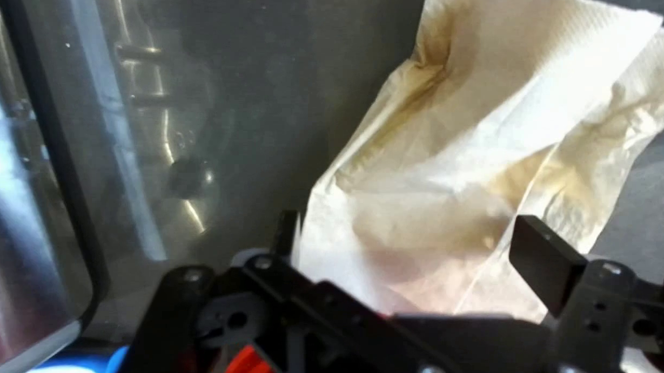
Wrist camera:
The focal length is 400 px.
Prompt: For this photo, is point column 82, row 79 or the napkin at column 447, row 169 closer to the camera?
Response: the napkin at column 447, row 169

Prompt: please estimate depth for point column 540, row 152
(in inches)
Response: 6.1 in

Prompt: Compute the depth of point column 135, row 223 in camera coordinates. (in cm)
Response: 24.9 cm

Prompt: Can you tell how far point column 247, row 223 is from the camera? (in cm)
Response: 22.4 cm

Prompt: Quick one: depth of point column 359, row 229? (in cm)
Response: 18.9 cm

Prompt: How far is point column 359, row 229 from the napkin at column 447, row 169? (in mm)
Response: 51 mm

